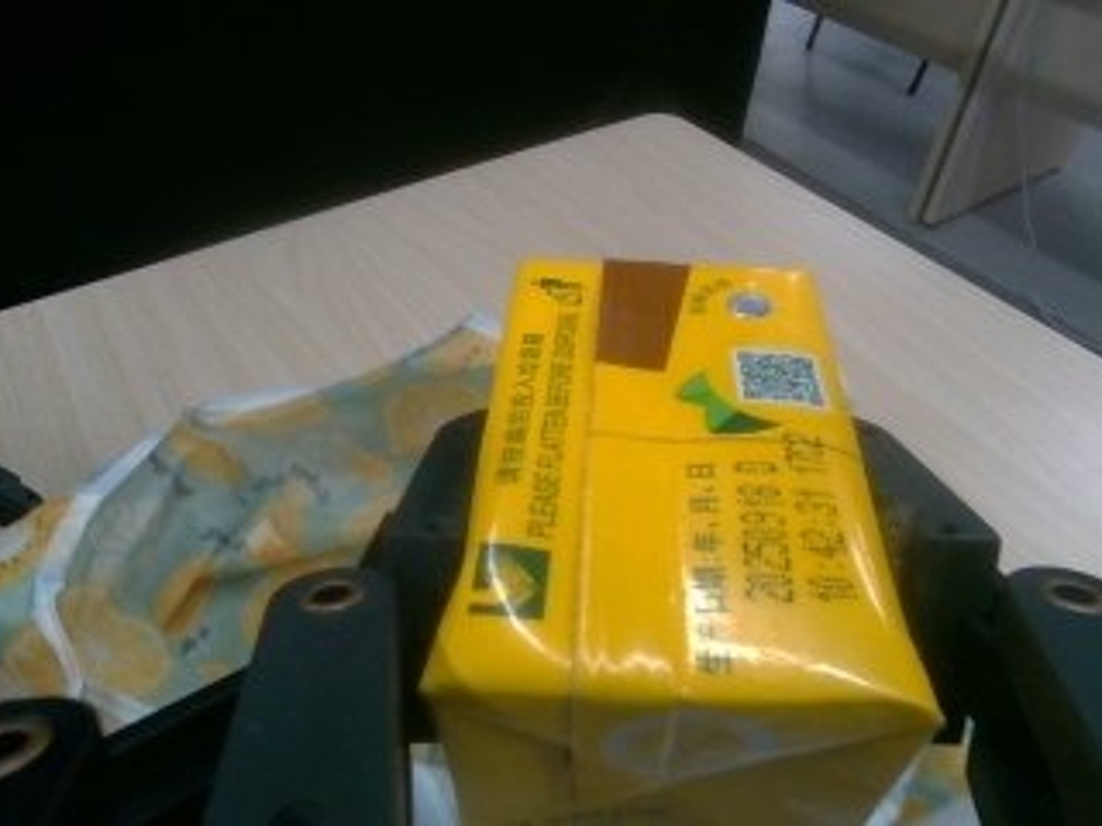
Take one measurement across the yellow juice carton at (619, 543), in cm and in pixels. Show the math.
True size ≈ 4.0 cm
Endpoints: (470, 543), (879, 543)
Apparent size = 879 − 470 = 409 px
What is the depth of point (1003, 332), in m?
0.451
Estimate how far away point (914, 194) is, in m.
1.707
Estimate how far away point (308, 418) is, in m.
0.322
